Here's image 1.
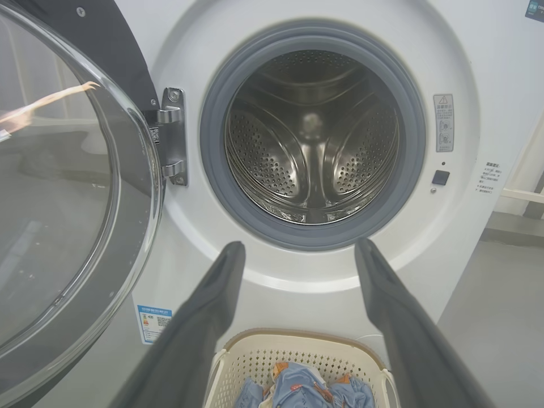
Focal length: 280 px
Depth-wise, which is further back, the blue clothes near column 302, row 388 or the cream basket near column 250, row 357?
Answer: The cream basket
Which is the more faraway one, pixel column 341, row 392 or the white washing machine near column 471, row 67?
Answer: Pixel column 341, row 392
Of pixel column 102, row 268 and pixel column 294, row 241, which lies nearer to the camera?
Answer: Pixel column 102, row 268
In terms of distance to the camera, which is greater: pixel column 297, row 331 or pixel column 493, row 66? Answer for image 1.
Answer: Pixel column 297, row 331
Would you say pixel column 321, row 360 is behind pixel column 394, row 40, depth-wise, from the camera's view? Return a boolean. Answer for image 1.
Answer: True
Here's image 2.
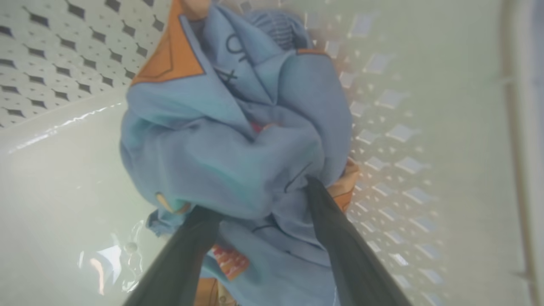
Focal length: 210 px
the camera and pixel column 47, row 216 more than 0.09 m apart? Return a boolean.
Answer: True
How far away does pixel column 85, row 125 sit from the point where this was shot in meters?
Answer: Roughly 0.127 m
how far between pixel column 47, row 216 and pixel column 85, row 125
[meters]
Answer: Roughly 0.069 m
